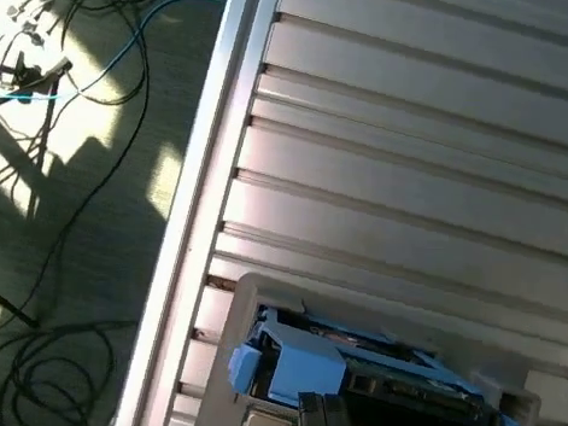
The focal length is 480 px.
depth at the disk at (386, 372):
7.9 in
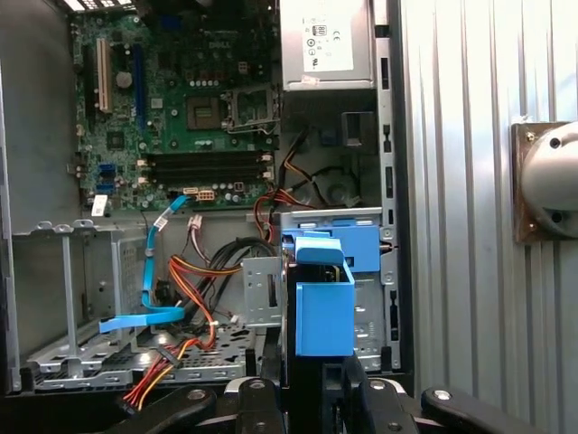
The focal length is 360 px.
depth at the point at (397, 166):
11.8 in
